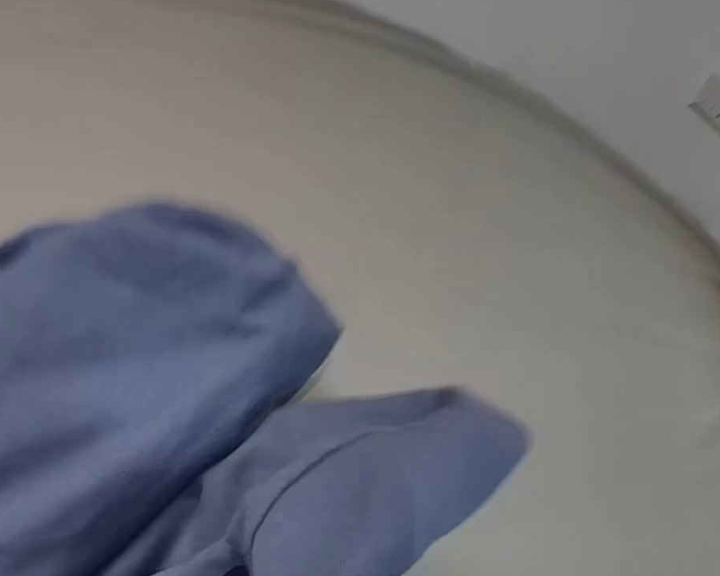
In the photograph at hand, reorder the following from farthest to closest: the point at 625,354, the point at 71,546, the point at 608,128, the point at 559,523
the point at 608,128 > the point at 625,354 > the point at 559,523 > the point at 71,546

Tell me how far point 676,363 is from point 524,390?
253 mm

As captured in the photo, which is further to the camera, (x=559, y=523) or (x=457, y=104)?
(x=457, y=104)

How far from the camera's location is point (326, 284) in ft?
0.89

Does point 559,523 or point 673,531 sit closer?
point 559,523

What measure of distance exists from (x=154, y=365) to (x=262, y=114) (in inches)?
12.66

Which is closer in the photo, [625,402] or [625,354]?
[625,402]

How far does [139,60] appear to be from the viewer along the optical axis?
420 millimetres

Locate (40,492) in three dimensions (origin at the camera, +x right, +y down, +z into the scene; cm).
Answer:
(-9.3, 5.6, 9.8)

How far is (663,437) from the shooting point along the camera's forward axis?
1.000 feet

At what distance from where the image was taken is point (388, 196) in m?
0.36

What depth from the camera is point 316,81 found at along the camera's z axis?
49.9cm

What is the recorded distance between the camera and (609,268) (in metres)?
0.45

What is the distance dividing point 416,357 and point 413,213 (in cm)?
14.4

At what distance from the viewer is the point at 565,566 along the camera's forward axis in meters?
0.20

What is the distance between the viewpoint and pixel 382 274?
29.5cm

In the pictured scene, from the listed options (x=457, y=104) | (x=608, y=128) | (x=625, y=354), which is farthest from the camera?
(x=608, y=128)

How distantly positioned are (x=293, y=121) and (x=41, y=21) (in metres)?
0.44

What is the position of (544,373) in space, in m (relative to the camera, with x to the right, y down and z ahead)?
(0.128, 0.054, 0.292)

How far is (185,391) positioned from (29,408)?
52 millimetres

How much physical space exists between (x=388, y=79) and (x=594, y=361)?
0.45 meters

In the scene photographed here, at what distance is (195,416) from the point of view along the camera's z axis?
0.436 feet

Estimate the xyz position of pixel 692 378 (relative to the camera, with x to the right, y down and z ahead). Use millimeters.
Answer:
(353, 73, 391)
